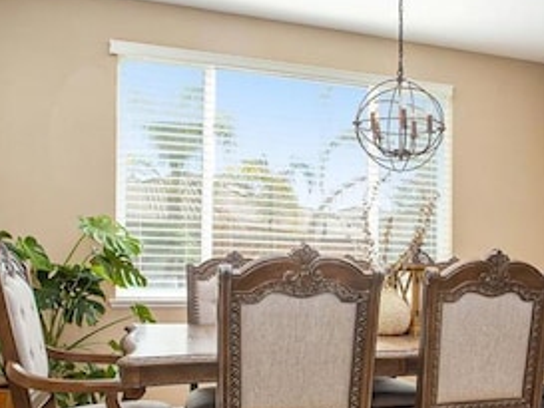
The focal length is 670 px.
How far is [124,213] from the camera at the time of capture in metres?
4.65

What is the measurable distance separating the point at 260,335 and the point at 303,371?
174mm

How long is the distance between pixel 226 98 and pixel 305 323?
3091mm

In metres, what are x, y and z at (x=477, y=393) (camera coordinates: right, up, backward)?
(0.68, -0.63, -2.13)

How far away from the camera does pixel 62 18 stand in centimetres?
465

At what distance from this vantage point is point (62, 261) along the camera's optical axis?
452cm

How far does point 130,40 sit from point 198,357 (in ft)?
9.95

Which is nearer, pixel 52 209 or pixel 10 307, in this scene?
pixel 10 307

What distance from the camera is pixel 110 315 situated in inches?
179

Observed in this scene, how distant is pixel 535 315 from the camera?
2167 millimetres

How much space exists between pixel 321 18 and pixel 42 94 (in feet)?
6.11

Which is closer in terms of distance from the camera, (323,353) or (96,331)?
(323,353)

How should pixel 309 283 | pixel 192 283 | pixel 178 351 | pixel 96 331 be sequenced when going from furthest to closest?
pixel 96 331
pixel 192 283
pixel 178 351
pixel 309 283

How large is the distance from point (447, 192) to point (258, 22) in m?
1.86

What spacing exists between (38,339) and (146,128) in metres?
2.14

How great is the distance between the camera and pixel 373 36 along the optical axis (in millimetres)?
5106

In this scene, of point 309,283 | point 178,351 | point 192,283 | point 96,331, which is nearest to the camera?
point 309,283

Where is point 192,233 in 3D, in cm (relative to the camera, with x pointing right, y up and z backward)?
(-51, -21, -472)

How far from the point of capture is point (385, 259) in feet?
15.5

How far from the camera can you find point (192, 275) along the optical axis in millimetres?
3675

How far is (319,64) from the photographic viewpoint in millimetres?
4979

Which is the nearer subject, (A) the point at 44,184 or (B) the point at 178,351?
(B) the point at 178,351

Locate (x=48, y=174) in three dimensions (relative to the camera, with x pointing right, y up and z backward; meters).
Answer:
(-1.34, 0.16, -4.55)
